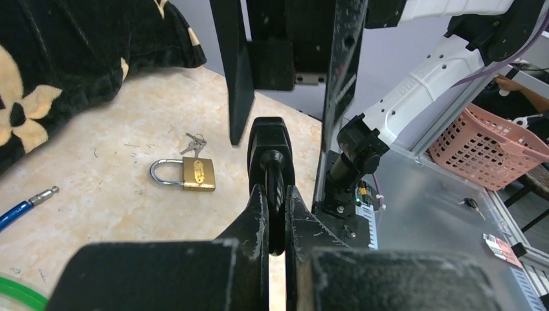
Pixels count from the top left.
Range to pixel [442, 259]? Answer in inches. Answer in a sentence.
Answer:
It's 1.4 in away.
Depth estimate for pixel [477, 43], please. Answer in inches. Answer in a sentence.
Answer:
That's 16.1 in.
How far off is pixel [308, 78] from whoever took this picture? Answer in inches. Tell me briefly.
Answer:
Depth: 10.4 in.
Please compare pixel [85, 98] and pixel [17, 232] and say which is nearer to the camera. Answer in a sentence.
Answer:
That would be pixel [17, 232].
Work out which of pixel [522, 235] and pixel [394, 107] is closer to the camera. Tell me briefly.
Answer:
Should be pixel [394, 107].
